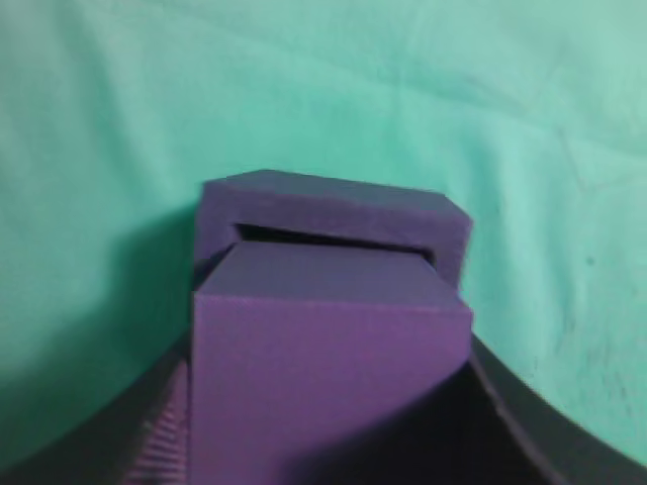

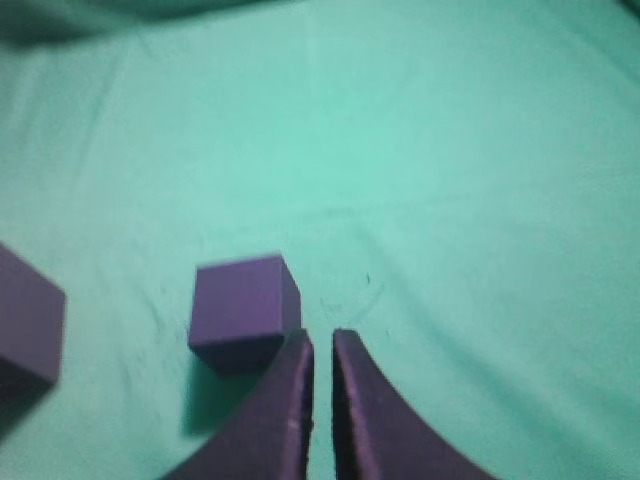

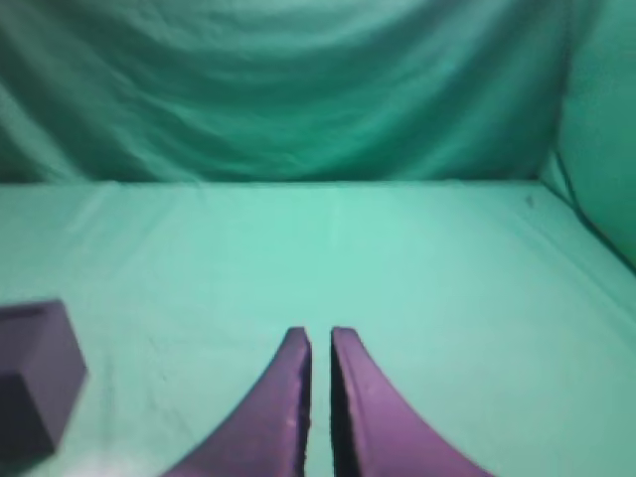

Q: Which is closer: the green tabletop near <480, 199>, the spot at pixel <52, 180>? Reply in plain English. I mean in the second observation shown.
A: the green tabletop near <480, 199>
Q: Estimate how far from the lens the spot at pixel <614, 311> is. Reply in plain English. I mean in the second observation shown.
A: It's 31.7 centimeters away.
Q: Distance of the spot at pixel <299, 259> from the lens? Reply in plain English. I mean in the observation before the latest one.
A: The depth is 38.5 centimeters.
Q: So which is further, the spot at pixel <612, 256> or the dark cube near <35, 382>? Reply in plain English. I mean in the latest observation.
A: I'd go with the spot at pixel <612, 256>.
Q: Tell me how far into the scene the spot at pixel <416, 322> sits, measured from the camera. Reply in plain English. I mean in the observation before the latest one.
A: Close to 33.5 centimeters.
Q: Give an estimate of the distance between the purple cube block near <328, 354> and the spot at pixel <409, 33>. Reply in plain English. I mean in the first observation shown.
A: Around 15.9 centimeters.
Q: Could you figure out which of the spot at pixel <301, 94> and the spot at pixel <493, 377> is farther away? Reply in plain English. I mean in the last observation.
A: It would be the spot at pixel <301, 94>.
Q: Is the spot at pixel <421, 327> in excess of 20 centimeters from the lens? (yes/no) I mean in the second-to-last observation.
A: yes
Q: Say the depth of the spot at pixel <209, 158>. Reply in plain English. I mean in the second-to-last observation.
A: Somewhere near 50.7 centimeters.
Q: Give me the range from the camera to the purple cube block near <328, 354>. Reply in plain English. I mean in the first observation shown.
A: 10.3 centimeters or so.
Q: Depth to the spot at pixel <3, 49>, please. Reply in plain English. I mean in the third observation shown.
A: Looks like 71.3 centimeters.
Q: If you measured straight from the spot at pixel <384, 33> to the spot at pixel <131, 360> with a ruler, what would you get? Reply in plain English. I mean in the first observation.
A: Estimated: 19.3 centimeters.
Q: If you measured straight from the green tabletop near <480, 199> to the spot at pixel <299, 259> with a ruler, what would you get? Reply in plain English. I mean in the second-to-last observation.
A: Looks like 15.6 centimeters.
